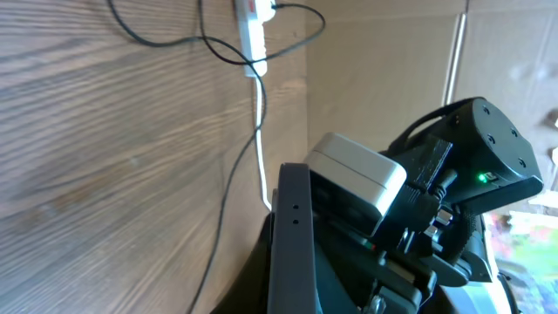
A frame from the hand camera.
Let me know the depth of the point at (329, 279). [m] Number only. 0.070
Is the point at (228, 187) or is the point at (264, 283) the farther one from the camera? point at (228, 187)
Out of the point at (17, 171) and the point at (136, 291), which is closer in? point at (17, 171)
